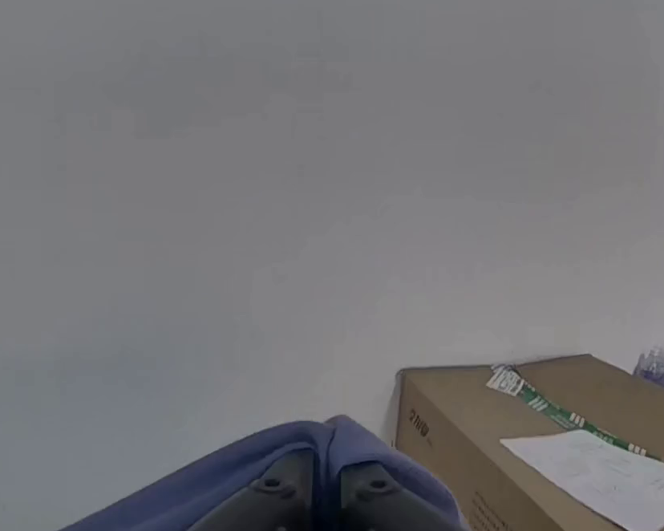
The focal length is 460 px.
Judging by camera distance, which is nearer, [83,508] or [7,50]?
[7,50]

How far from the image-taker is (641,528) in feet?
1.29

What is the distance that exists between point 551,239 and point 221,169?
2.349 ft

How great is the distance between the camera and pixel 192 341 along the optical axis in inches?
32.51

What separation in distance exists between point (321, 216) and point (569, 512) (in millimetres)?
629

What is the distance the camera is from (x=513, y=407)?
0.77 m

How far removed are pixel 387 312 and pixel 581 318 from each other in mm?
507

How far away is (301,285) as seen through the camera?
0.85 m

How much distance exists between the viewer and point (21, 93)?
0.69 metres

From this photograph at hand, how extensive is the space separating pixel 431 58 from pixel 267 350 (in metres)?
0.66

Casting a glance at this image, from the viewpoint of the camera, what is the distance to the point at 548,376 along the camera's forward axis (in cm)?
91.1

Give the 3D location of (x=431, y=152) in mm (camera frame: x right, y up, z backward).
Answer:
(196, 222, -865)

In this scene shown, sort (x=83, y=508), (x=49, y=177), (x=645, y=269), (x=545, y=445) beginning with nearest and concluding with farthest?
(x=545, y=445), (x=49, y=177), (x=83, y=508), (x=645, y=269)

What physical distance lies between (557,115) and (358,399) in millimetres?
761

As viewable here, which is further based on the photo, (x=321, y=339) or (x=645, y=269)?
(x=645, y=269)

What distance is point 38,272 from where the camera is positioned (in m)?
0.74

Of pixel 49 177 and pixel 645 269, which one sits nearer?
pixel 49 177

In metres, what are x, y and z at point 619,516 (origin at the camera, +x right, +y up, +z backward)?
(0.346, -0.299, -0.424)

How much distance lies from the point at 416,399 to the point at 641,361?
0.73 meters

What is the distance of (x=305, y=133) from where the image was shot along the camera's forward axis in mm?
813

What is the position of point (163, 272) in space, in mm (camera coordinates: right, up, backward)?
(-306, -12, -797)

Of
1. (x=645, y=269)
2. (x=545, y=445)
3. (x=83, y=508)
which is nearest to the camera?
(x=545, y=445)

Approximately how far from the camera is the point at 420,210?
0.88m
